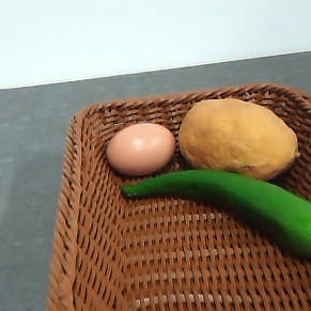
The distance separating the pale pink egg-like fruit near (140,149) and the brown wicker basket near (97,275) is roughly 16.1 centimeters.
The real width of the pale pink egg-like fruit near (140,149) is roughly 5.7 centimeters.
